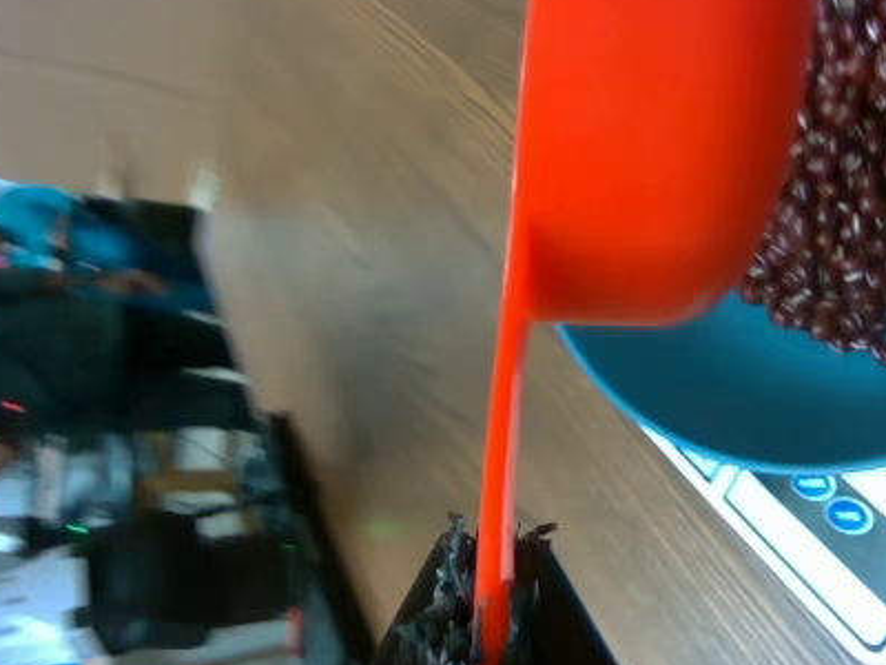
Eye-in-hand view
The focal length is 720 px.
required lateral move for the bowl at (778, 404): right
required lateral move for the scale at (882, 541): right
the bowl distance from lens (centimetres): 17.9
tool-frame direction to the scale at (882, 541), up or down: down
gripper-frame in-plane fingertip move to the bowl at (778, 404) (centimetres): right 6.7 and down 2.5
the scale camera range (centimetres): 20.8
